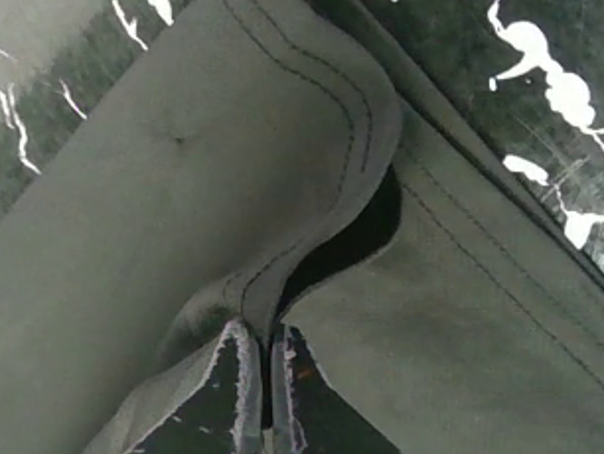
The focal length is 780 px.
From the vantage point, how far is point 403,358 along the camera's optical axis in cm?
22.0

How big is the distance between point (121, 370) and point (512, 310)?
0.453 feet

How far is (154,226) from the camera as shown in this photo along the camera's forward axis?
9.19 inches

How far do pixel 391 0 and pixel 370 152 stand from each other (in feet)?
0.125

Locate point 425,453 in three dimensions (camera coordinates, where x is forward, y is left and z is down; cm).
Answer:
(23.1, -3.7, 6.8)

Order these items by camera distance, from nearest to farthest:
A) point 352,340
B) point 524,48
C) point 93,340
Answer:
point 524,48 < point 352,340 < point 93,340

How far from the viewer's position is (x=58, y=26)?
208mm

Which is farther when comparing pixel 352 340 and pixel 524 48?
pixel 352 340

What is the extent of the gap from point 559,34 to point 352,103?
51mm

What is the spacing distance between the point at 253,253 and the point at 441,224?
0.059 metres

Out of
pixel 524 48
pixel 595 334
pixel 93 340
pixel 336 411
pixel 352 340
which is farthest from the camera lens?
pixel 93 340

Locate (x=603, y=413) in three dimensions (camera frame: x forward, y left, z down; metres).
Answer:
(0.209, -0.081, 0.050)

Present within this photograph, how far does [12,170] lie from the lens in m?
0.229

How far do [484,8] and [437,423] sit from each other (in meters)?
0.118

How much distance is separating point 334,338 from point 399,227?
0.132 feet

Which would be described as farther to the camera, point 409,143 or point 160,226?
point 160,226

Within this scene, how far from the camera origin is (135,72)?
20.6 cm

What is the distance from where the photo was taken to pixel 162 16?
19.9 cm

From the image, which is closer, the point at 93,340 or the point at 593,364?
the point at 593,364

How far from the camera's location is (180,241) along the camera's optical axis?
0.235 m

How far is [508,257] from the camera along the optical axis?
0.197m

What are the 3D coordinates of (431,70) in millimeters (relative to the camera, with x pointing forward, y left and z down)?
(185, -31, -37)

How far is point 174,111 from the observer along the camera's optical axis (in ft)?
0.696
